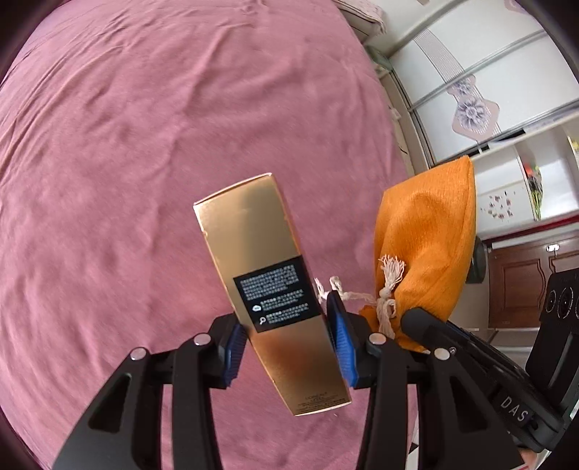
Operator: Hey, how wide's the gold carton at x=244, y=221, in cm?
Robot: About 3.5 cm.
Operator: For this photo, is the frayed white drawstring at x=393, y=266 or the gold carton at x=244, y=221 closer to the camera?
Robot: Closer: the gold carton
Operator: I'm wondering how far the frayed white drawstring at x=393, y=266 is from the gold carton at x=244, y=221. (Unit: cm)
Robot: Straight line: 10.0 cm.
